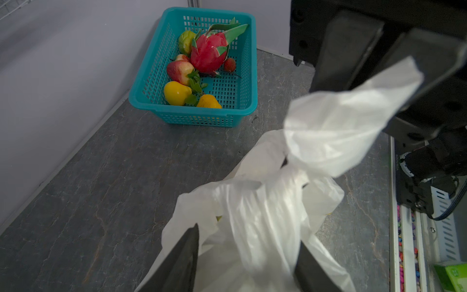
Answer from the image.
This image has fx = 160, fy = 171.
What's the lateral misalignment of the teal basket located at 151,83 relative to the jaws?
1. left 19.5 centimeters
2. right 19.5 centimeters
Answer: 1.
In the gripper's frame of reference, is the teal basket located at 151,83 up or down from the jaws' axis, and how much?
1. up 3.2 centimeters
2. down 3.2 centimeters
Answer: 1.
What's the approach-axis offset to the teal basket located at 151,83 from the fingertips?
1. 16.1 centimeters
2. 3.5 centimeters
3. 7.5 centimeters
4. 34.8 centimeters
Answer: 4.
